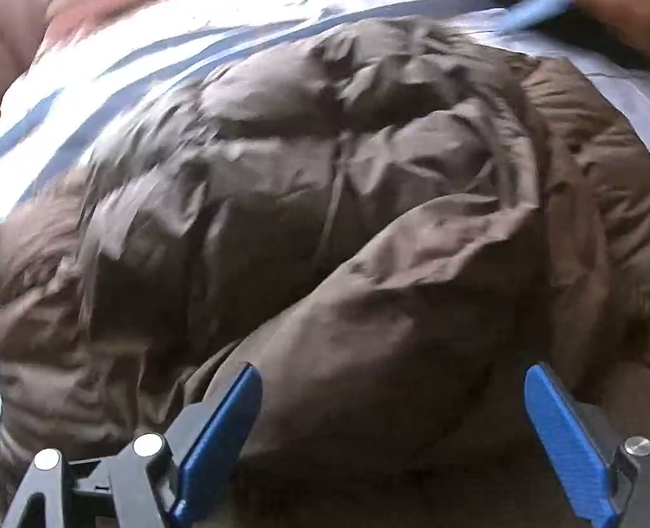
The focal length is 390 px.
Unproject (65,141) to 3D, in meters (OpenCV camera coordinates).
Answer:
(-0.363, -0.161, 0.431)

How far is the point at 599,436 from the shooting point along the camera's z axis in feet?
0.227

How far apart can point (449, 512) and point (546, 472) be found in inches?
2.51

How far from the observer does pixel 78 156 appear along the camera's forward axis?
42.1cm

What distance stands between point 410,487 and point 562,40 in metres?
0.566

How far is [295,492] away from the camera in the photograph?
0.660 ft

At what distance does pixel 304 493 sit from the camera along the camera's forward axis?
200mm

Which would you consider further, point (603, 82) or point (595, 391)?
point (603, 82)

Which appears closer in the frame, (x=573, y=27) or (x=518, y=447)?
(x=518, y=447)

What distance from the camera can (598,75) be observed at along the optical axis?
0.391 m

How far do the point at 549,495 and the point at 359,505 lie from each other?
114 mm

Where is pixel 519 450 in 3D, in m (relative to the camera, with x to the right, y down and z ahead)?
(0.110, 0.111, 0.190)

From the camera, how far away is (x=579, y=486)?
6.6cm

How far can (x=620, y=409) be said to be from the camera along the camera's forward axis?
0.183 metres

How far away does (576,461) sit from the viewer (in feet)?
0.230

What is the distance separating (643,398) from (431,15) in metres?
0.582

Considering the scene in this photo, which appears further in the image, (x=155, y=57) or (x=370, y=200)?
(x=155, y=57)
